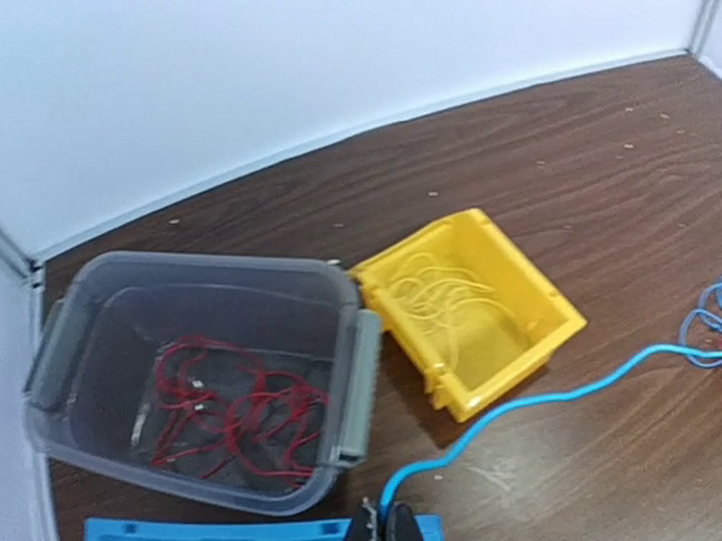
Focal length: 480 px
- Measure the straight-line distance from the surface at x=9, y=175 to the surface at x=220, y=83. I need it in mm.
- Around 286 millimeters.
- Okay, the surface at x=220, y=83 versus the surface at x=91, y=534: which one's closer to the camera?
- The surface at x=91, y=534 sits closer.
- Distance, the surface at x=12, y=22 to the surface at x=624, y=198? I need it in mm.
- About 694 millimeters.
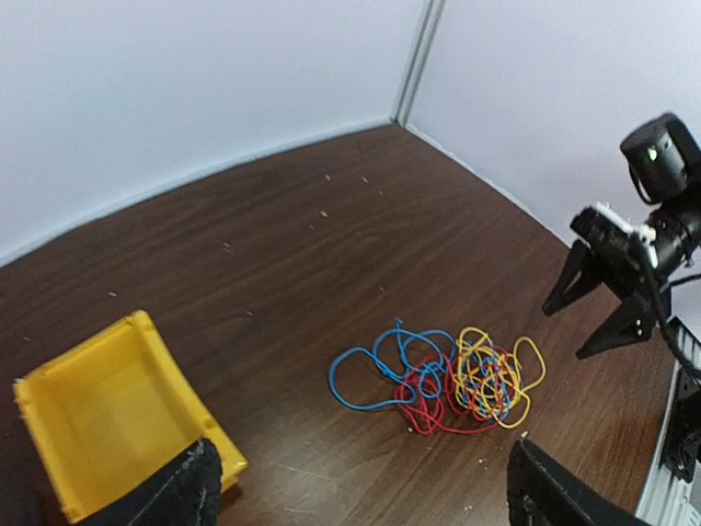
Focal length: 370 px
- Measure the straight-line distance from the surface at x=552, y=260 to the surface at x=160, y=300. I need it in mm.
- Around 547 millimeters.
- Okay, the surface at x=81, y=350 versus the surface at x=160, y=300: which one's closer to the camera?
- The surface at x=81, y=350 sits closer.
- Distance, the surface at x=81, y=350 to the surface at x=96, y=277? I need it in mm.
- About 126 millimeters.
